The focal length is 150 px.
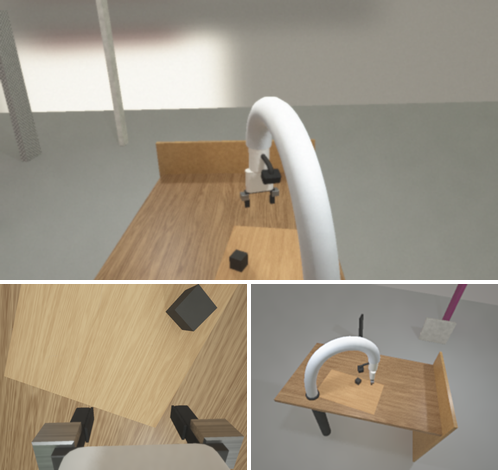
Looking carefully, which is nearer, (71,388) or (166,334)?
(166,334)

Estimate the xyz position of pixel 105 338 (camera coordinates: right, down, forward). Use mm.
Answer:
(-27, -58, 230)

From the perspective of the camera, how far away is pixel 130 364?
245 millimetres

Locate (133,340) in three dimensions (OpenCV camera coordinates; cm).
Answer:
(1.5, -5.5, 23.3)

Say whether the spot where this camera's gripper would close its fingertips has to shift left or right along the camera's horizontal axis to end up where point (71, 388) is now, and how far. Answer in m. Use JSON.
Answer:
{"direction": "left", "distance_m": 0.092}

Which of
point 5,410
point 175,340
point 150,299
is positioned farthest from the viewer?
point 5,410

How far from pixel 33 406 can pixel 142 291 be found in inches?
9.75

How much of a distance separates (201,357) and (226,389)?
0.08 meters

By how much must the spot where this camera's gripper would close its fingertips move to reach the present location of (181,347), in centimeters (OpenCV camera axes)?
(8.3, -7.4, 11.6)

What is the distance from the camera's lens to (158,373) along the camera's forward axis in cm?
25.2

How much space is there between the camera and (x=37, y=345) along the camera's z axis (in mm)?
229

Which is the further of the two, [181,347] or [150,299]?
[181,347]

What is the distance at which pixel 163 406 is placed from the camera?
273 millimetres

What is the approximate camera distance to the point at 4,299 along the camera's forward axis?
207 mm

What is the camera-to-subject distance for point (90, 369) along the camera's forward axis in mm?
245

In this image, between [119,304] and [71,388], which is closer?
[119,304]

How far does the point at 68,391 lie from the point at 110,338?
0.360ft

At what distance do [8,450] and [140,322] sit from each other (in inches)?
12.92

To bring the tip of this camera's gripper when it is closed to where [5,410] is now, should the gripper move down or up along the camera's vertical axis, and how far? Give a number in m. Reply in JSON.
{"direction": "down", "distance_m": 0.029}

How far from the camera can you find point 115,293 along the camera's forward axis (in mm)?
210

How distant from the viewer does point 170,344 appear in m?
0.24

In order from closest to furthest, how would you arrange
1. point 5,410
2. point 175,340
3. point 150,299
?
1. point 150,299
2. point 175,340
3. point 5,410

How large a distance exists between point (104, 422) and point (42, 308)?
20.2 centimetres

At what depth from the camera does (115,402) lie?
26.6 cm

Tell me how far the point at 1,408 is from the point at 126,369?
0.22 meters

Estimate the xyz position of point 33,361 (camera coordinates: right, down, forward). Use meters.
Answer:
(-0.137, -0.023, 0.237)

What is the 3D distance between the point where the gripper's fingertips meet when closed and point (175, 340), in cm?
15.7
